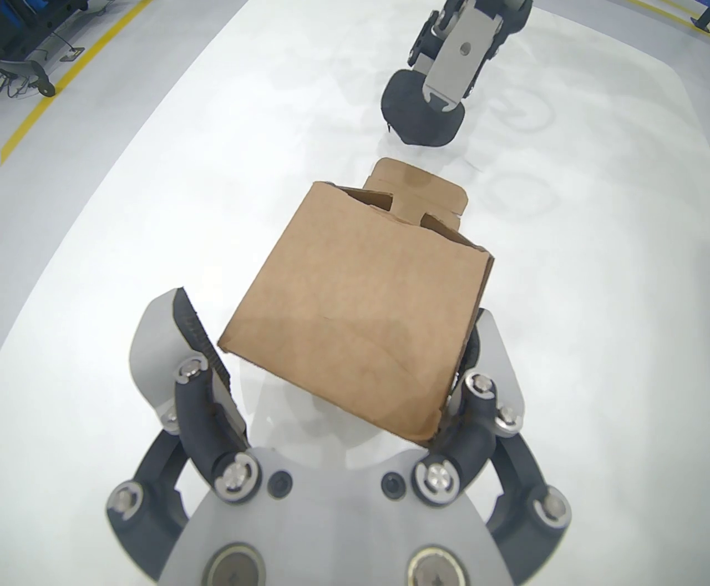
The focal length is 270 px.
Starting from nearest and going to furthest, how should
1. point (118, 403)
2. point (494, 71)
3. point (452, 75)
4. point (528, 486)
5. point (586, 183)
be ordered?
point (528, 486) → point (452, 75) → point (118, 403) → point (586, 183) → point (494, 71)

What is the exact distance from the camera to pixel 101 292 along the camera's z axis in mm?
179

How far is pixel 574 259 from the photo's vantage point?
0.650 feet

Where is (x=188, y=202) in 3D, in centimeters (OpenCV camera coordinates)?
(-11.8, -7.4, 20.4)

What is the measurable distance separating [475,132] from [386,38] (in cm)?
15.8

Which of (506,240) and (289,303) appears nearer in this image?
(289,303)

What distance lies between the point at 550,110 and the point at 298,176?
0.27 meters

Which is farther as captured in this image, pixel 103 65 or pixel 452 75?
pixel 103 65

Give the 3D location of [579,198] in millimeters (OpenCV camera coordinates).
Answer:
(207, -85, 217)

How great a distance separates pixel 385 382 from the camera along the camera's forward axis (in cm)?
8.8

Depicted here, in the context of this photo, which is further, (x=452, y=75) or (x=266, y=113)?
(x=266, y=113)

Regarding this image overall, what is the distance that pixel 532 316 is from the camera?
183 mm

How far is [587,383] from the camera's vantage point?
0.17 m

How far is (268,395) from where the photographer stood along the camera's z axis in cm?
16.0

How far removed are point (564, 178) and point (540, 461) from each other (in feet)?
0.76

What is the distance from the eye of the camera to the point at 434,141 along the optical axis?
18.1 cm

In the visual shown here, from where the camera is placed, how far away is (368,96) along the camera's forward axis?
9.68 inches

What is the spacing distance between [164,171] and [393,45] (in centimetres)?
27.1

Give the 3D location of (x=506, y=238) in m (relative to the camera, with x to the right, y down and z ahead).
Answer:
(0.129, -0.046, 0.202)

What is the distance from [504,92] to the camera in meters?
0.25

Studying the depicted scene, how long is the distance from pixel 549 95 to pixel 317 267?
342mm

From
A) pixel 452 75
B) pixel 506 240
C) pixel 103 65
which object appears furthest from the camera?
pixel 103 65

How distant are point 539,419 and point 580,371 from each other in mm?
47
